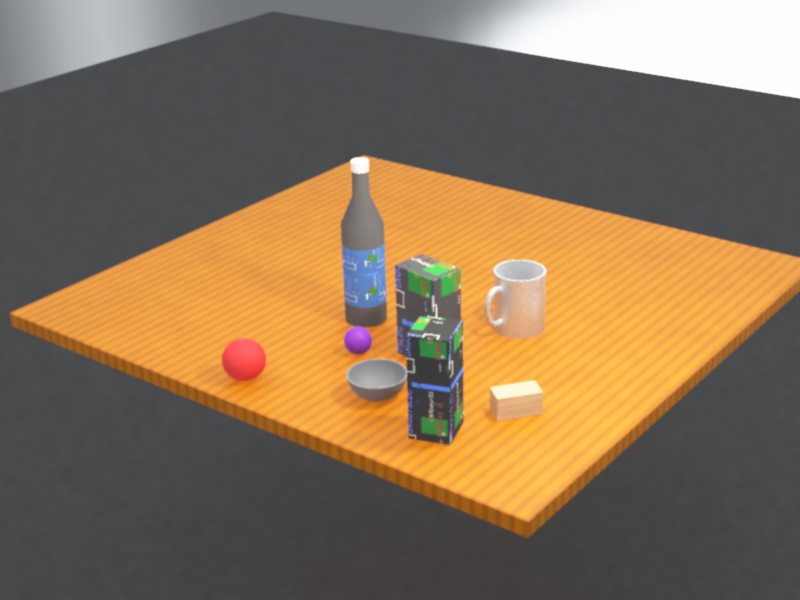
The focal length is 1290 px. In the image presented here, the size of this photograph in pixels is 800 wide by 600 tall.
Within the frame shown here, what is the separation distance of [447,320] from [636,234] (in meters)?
0.852

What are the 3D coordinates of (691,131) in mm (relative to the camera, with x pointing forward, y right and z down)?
(5815, 1313, -759)

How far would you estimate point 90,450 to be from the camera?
11.565 feet

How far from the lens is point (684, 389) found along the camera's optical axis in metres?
2.108

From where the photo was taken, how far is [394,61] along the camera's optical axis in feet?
22.999

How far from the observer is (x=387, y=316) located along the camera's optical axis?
234.3 cm

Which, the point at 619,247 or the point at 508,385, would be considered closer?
the point at 508,385

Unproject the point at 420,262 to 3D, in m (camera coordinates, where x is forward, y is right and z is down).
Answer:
(2.148, 0.034, -0.062)

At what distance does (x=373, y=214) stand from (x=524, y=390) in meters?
0.437

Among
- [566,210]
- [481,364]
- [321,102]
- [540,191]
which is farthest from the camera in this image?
[321,102]

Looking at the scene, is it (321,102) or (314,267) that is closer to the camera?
(314,267)

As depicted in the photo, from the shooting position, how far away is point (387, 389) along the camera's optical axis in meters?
2.030

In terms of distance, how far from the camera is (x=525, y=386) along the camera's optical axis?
2017 millimetres

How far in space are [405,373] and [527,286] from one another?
0.284m

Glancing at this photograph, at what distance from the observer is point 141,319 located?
235.9 cm

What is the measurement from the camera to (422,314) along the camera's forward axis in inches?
83.89

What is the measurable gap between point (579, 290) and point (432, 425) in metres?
0.596
